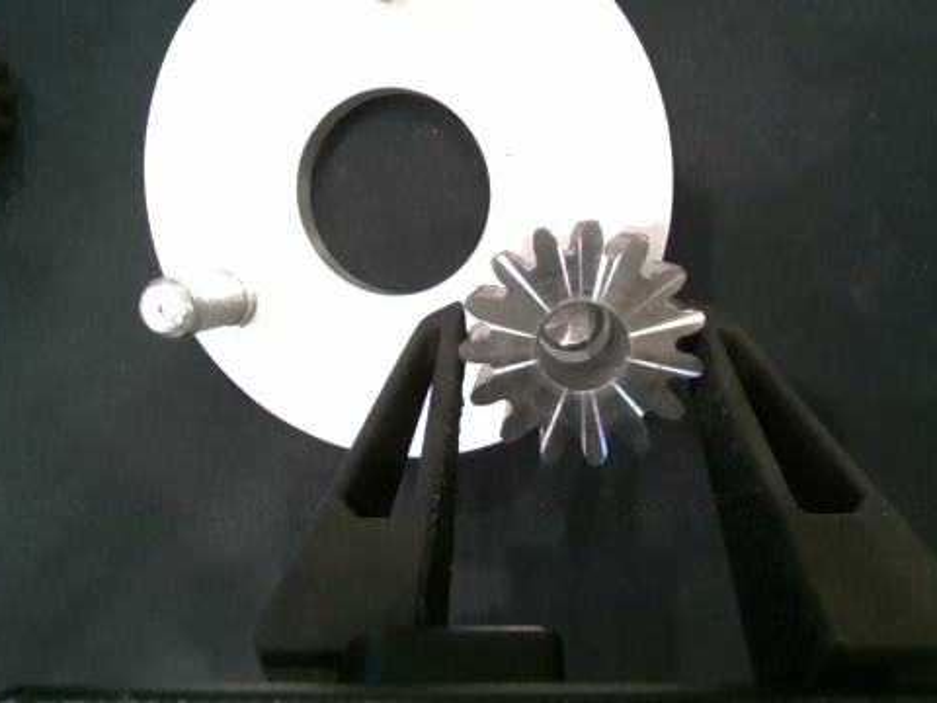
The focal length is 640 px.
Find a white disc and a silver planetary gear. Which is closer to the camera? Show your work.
White disc: at (533, 65), depth ≈ 14.8 cm
Silver planetary gear: at (576, 332), depth ≈ 11.0 cm
Depths: 11.0 < 14.8
Closer: silver planetary gear
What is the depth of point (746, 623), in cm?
8.7
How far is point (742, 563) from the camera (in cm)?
8.8
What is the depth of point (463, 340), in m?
0.111
